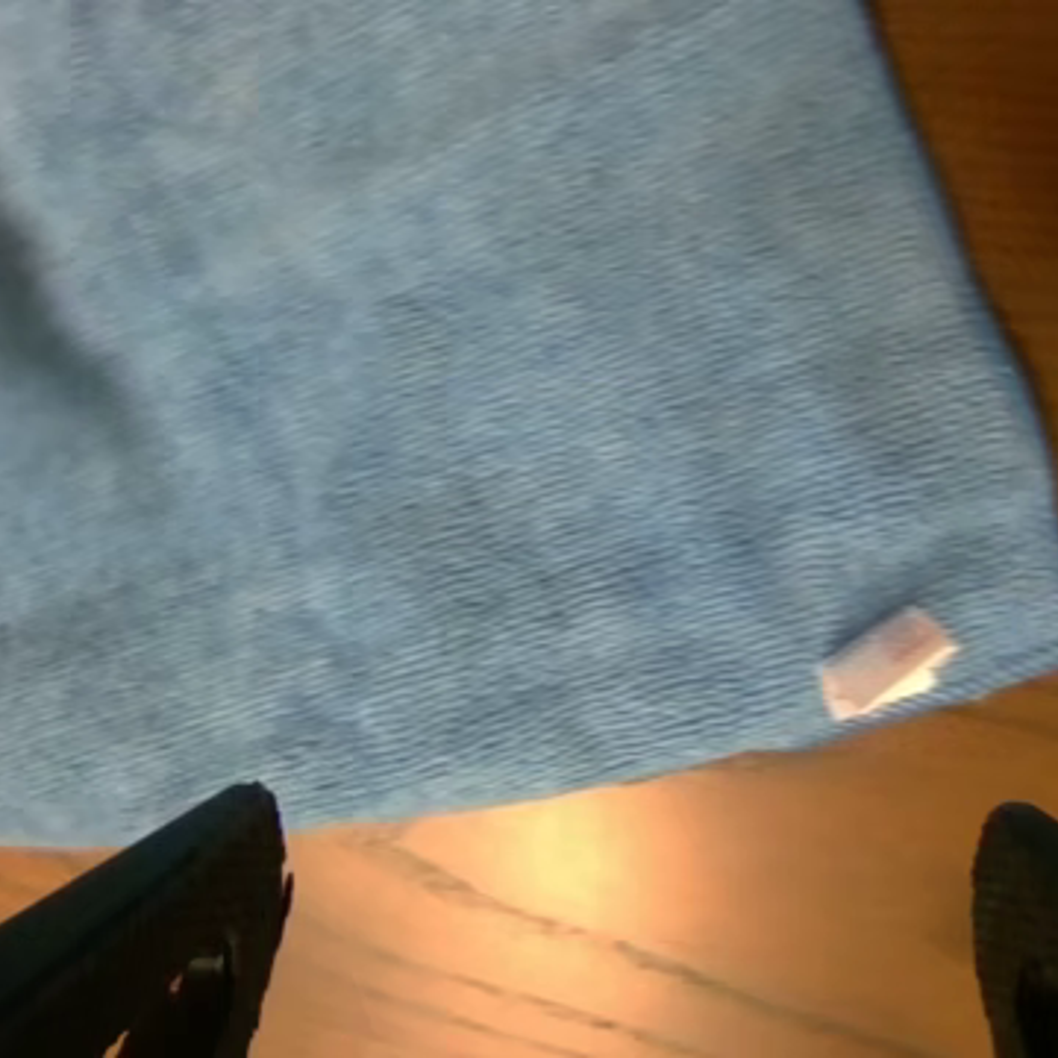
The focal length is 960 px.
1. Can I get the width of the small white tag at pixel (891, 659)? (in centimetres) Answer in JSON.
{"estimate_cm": 1.5}
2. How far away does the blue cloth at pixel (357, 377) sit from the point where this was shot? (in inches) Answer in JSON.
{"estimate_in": 8.1}
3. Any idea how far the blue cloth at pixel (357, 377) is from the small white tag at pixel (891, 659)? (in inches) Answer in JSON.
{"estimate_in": 5.0}
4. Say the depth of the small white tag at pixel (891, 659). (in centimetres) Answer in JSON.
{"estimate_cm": 19.2}
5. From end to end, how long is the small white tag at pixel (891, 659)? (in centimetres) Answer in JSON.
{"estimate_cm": 2.8}
